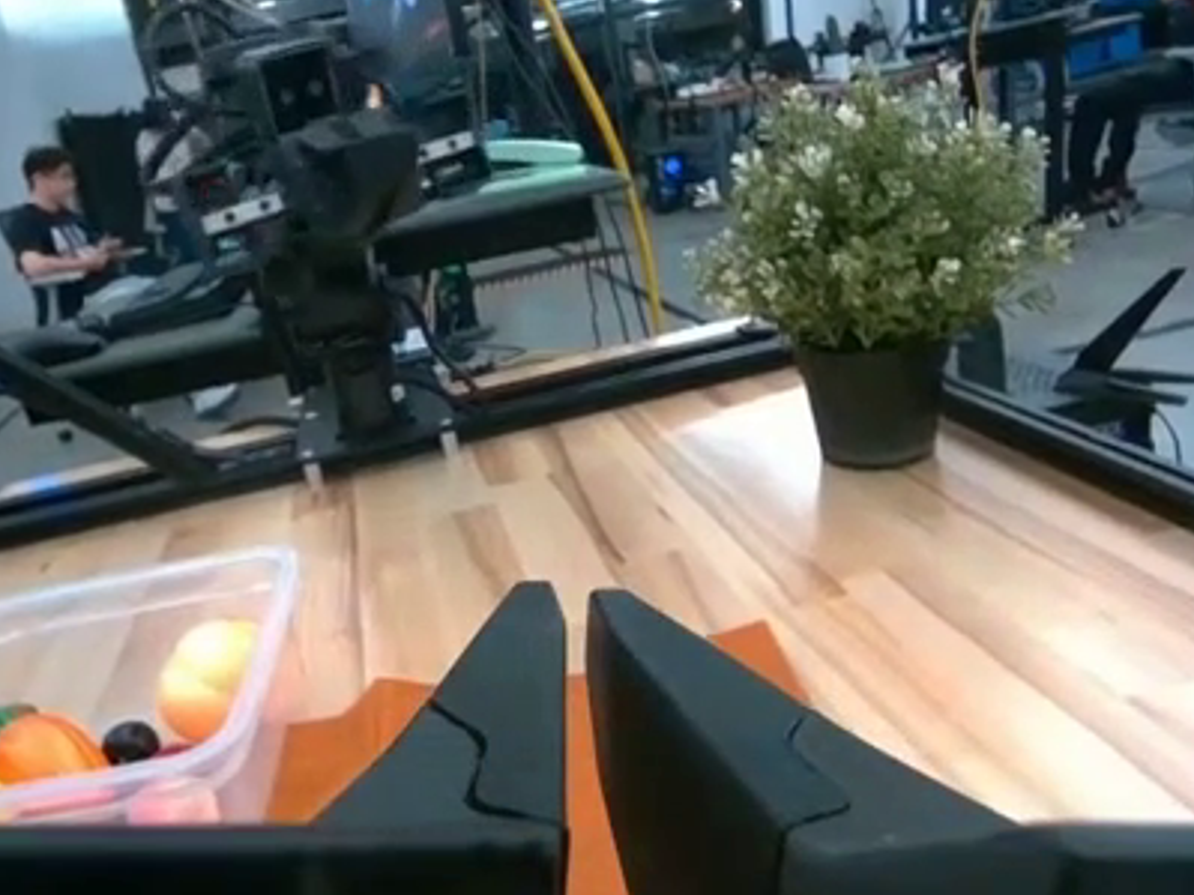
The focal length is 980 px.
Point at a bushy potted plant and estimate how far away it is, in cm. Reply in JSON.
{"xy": [890, 243], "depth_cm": 47.8}
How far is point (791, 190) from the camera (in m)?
0.506
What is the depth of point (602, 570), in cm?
52.6
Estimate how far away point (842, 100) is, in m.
0.512
